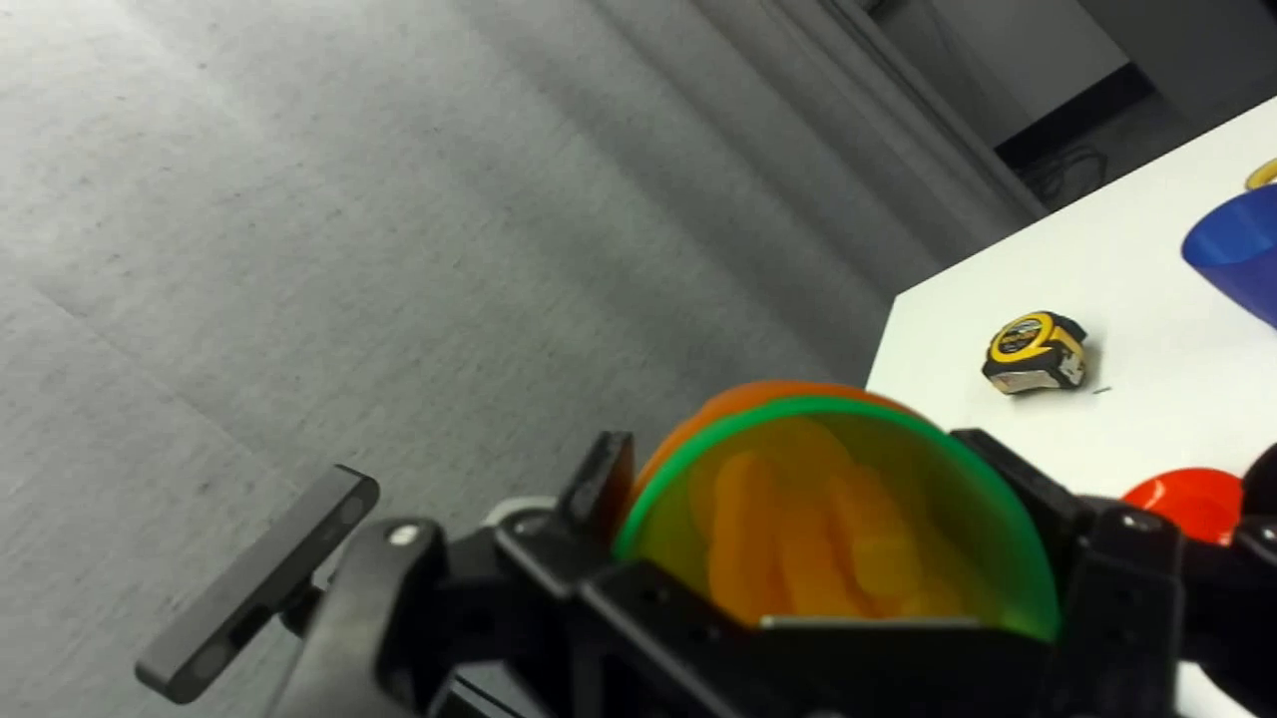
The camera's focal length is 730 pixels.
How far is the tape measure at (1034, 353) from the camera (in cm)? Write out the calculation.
Real span ≈ 7.3 cm
Edge pixels: (1031, 313), (1037, 390)
Span in the image = sqrt((1037 - 1031)^2 + (390 - 313)^2) = 77 px
Depth = focal length * real span / span in the image = 730 * 7.3 / 77 = 69.2 cm
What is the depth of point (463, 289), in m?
1.195
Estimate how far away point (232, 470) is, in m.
0.919
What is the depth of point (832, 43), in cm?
201.0
